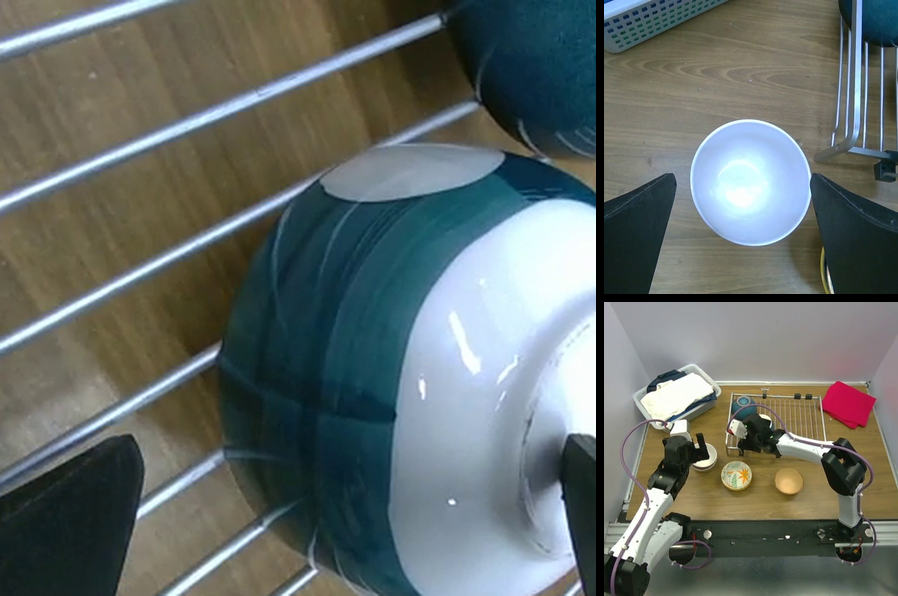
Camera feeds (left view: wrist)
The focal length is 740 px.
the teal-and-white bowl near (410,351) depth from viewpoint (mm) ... 130
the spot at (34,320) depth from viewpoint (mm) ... 189
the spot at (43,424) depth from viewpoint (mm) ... 194
